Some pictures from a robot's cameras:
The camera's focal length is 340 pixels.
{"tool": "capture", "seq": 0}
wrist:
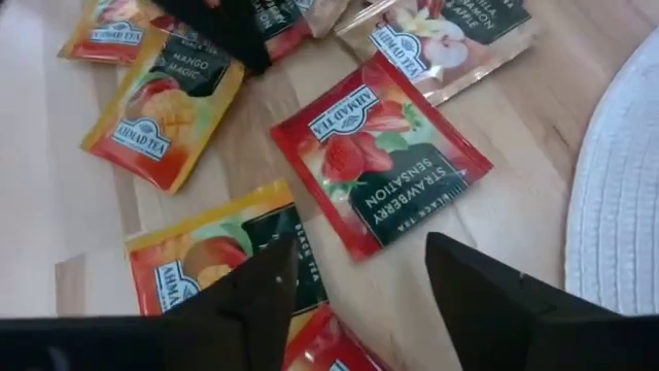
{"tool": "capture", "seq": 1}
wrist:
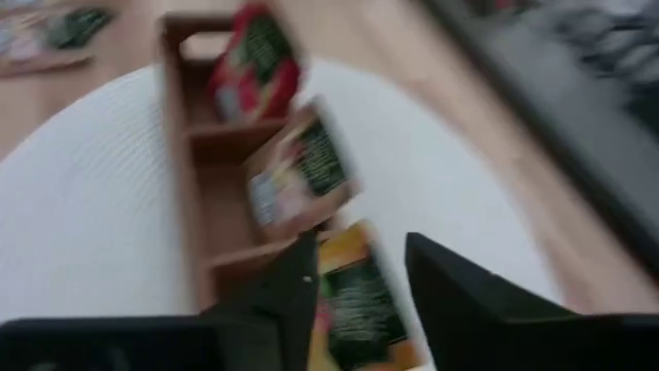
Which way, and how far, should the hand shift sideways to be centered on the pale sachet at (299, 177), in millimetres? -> 29 to the left
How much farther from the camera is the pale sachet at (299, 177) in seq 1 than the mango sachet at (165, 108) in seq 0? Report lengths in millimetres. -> 28
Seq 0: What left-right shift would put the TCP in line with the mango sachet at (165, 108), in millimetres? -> 92 to the left
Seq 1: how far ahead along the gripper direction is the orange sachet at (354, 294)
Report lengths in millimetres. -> 28
